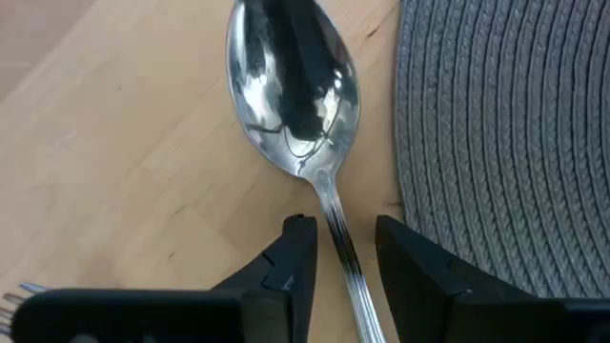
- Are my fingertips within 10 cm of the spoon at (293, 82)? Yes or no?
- yes
